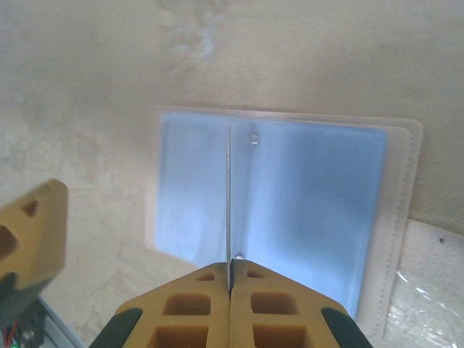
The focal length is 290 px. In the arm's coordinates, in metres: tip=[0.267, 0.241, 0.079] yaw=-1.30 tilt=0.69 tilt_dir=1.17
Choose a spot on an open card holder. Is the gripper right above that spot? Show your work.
Open card holder: at (313, 196)
Where the gripper would land: (300, 231)
Error right in the image ≈ 0.005 m
Error up in the image ≈ 0.018 m
Image right, in the arm's axes = (cos(yaw), sin(yaw)) = (cos(-1.30), sin(-1.30)) = (0.267, -0.964)
Image up, in the arm's axes = (-sin(yaw), cos(yaw)) = (0.964, 0.267)
Move = error right × image right + error up × image up = 0.005 × (0.267, -0.964) + 0.018 × (0.964, 0.267) = (0.019, 0.000) m
Goal = tip + move = (0.267, 0.241) + (0.019, 0.000) = (0.286, 0.241) m
Length of the move = √(0.019² + 0.000²) = 0.019 m
Lined up (within 0.02 m)? 0.019 < 0.02, so yes
